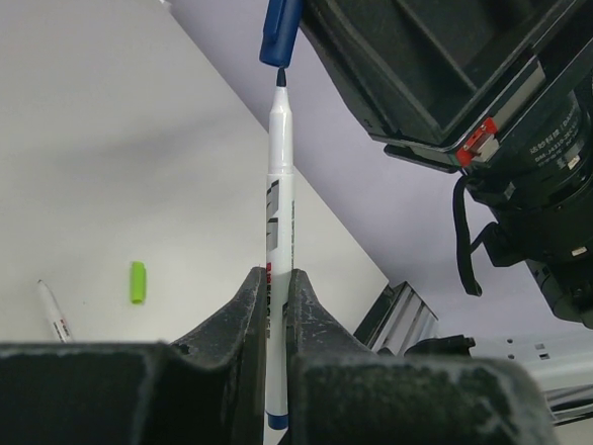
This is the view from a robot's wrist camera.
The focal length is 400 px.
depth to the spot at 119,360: 3.5 cm
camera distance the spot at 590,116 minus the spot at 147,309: -19.6 cm
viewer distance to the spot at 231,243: 50.1 cm
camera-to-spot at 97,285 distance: 35.7 cm
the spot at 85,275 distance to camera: 35.5 cm
